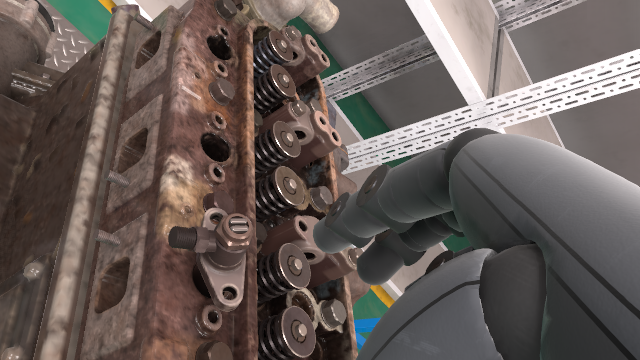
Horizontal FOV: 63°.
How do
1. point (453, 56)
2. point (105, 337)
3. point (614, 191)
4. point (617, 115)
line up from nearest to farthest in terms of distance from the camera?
point (614, 191), point (105, 337), point (453, 56), point (617, 115)

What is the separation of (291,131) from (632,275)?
421mm

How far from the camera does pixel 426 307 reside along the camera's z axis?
0.289 feet

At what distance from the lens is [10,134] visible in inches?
23.27

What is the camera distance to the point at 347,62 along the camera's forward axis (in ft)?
6.35

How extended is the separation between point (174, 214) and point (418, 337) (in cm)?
30.1

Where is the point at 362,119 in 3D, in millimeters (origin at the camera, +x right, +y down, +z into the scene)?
(161, -229, 1992)

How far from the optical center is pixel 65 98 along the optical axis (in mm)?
579

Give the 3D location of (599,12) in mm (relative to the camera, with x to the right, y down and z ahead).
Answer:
(829, -497, 1564)

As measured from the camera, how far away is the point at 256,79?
0.52 m

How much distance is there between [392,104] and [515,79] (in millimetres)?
691

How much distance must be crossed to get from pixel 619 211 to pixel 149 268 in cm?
31.5

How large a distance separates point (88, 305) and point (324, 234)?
0.25m

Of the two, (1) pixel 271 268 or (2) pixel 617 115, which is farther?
(2) pixel 617 115

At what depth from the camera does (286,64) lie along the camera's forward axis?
1.926 ft

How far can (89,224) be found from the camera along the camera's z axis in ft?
1.37

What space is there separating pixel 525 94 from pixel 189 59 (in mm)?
840

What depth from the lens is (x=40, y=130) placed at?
58.9 centimetres

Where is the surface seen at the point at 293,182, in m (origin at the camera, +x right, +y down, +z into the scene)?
(-0.022, 0.002, 0.436)

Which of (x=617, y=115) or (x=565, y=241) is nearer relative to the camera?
(x=565, y=241)

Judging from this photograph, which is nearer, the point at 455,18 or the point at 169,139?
the point at 169,139

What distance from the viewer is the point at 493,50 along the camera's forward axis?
1287 mm

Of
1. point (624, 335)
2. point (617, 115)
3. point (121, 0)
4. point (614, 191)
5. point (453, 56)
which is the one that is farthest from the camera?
point (617, 115)
